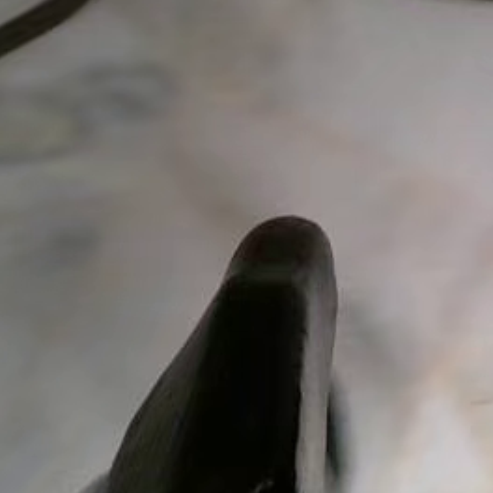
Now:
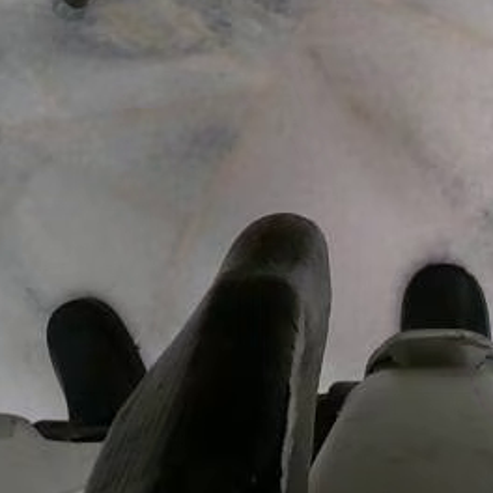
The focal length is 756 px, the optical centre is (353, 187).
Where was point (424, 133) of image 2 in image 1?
hidden
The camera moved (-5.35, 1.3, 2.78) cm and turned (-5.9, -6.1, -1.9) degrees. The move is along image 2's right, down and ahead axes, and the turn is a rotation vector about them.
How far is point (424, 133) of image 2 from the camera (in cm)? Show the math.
Same point in image 1: hidden, so can't triangulate
Estimated depth ≈ 64.0 cm
